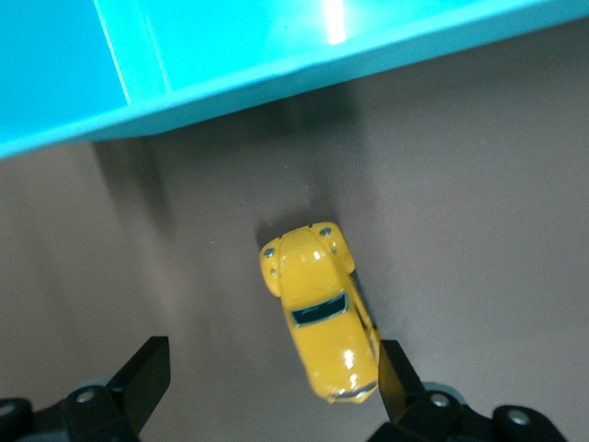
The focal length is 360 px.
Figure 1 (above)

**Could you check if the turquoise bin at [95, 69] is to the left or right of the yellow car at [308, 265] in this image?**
left

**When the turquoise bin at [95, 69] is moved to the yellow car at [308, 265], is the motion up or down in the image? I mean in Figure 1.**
down

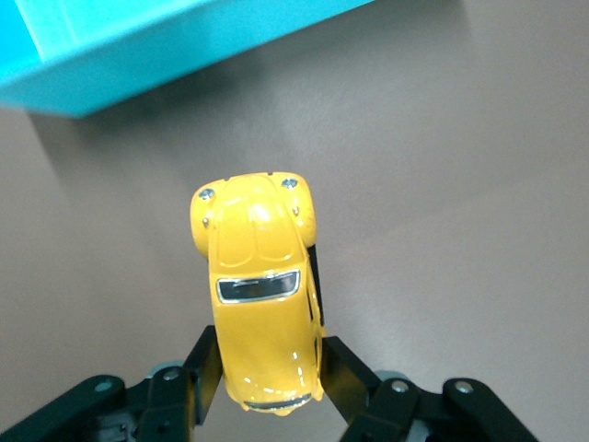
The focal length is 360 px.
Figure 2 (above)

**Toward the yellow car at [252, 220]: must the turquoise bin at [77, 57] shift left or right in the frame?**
right

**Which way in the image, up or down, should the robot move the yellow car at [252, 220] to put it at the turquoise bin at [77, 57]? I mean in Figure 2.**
up

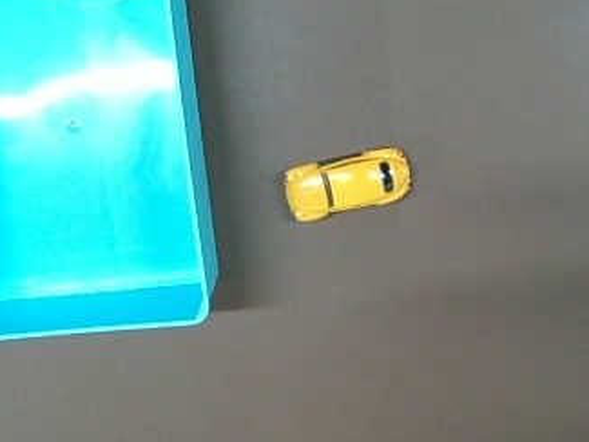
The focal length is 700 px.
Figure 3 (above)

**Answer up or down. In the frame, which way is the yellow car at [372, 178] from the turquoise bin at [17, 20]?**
down

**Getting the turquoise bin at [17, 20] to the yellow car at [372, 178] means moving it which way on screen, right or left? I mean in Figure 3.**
right

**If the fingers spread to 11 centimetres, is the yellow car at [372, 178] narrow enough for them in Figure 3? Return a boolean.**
true

